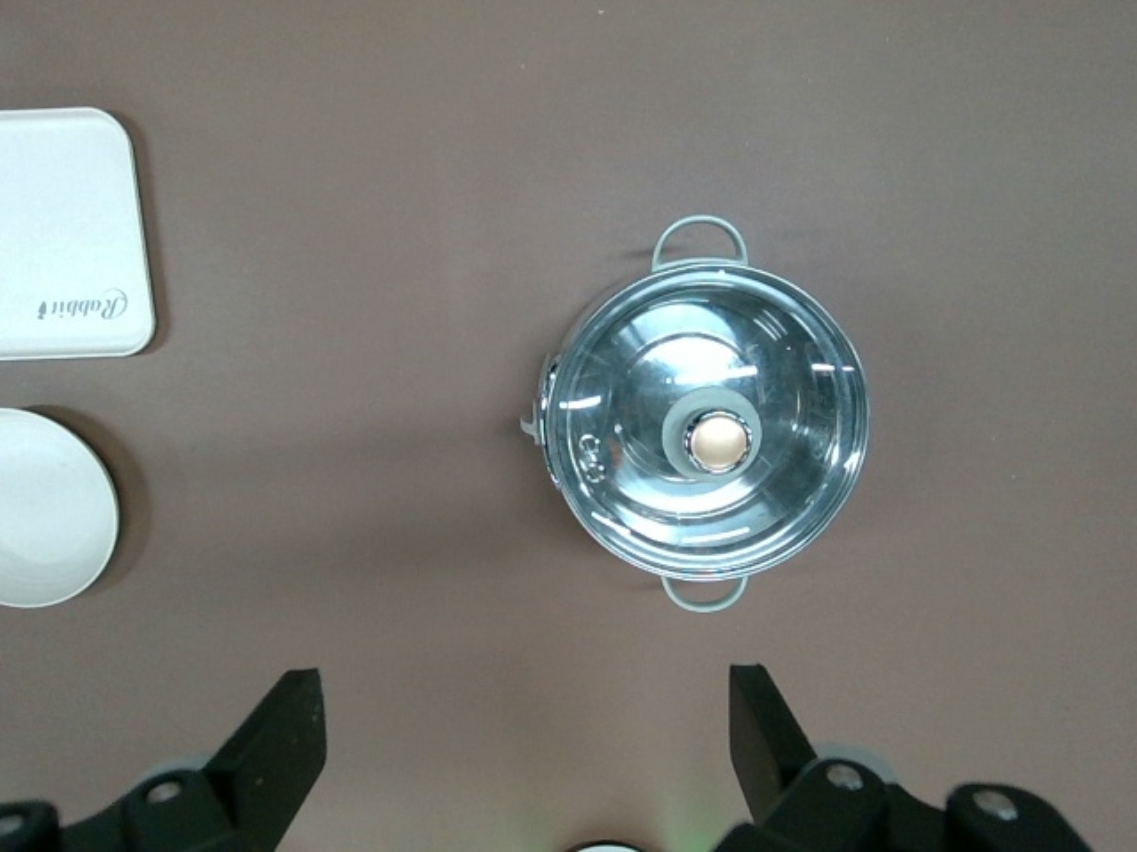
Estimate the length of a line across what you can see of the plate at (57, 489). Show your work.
True size ≈ 17.9 cm
Opposite edges: (59, 425), (59, 602)
Size in the image = 602 - 425 = 177 px
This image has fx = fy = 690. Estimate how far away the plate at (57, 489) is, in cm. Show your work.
Distance = focal length * true size / size in the image = 690 * 17.9 / 177 = 69.8 cm
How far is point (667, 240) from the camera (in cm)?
62.5
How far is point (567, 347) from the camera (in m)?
0.521
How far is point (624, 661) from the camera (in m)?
0.693
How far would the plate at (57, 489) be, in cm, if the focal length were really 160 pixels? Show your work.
Distance = focal length * true size / size in the image = 160 * 17.9 / 177 = 16.2 cm
